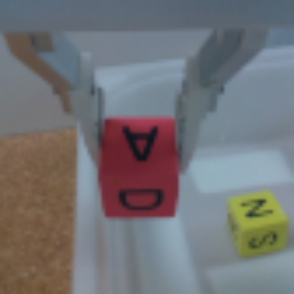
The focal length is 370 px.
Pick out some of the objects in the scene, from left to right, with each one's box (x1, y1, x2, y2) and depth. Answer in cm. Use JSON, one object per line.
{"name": "white plastic tray", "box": [74, 49, 294, 294], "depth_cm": 39.5}
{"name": "yellow letter block", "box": [228, 189, 290, 256], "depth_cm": 27.4}

